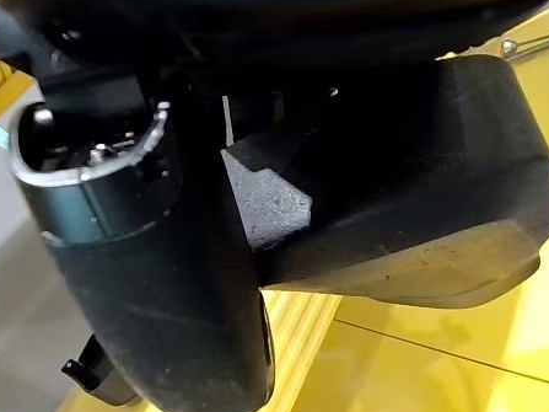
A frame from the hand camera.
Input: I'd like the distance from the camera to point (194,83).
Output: about 6.8 centimeters
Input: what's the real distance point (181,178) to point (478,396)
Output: about 59.7 centimeters
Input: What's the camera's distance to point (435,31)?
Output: about 6.5 centimeters
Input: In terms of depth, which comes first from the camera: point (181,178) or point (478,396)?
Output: point (181,178)
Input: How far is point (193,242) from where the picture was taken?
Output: about 7.1 centimeters
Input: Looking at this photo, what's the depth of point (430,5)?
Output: about 6.1 centimeters
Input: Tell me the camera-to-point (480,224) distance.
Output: about 8.3 centimeters
